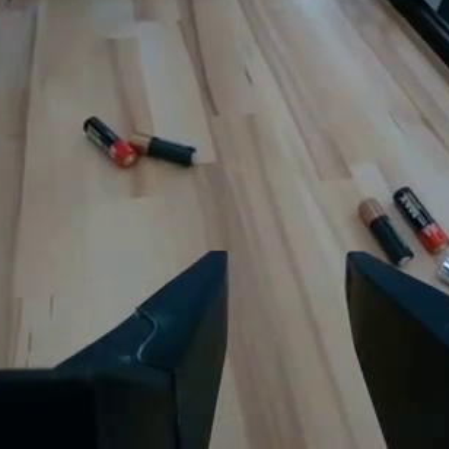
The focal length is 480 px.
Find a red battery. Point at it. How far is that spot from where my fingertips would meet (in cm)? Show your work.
Where the fingertips would meet: pixel (284, 270), depth ≈ 10.9 cm
Red battery: pixel (420, 222), depth ≈ 31.0 cm
Forward = object depth − fingertip depth = 31.0 − 10.9 = 20.1 cm
Right of the fingertips ≈ 10.9 cm
Down from the fingertips ≈ 0.3 cm
Distance = √(forward² + right² + down²) = √(20.1² + 10.9² + 0.3²) = 22.9 cm
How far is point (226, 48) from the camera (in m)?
0.45
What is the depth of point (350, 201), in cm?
33.2
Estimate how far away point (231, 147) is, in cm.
35.8
